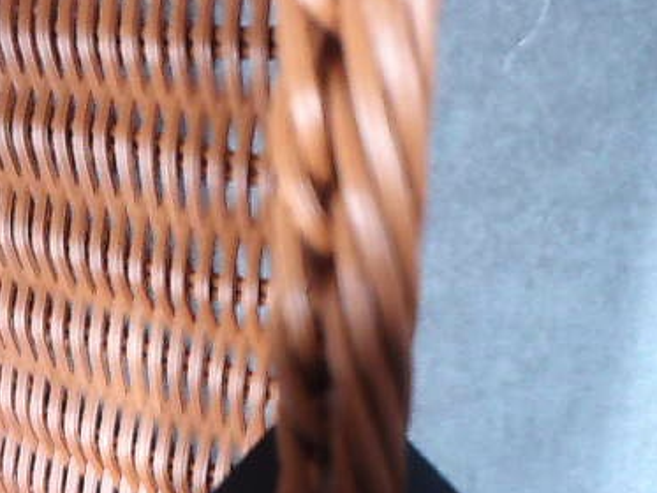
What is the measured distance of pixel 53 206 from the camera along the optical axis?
176 millimetres

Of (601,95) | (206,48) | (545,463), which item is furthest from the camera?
(545,463)

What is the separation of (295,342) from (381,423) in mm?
12

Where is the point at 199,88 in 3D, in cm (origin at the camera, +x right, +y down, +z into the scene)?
(-2.5, -3.1, 15.6)

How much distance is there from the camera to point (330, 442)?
0.273ft

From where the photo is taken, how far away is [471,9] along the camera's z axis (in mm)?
237

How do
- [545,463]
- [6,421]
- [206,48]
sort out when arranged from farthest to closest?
1. [545,463]
2. [6,421]
3. [206,48]

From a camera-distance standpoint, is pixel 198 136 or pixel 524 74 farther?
pixel 524 74

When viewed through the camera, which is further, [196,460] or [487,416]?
[487,416]

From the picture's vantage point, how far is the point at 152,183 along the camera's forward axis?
16.4cm

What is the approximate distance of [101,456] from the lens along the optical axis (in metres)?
0.182

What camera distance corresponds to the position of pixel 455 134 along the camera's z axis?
0.243 meters

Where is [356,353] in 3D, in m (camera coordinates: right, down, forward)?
(0.003, 0.011, 0.080)

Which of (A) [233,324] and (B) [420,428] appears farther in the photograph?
(B) [420,428]

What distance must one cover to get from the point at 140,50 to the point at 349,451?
0.106 m

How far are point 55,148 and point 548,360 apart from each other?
15.9 centimetres

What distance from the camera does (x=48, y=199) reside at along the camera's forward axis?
0.176 m

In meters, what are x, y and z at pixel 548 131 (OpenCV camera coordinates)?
(0.066, -0.034, 0.238)

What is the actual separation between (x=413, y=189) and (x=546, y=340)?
185 millimetres

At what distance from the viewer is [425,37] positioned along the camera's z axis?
2.88 inches

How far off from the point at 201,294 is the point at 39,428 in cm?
5.9

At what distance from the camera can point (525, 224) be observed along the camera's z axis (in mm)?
243

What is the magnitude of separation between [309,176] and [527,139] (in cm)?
17.4
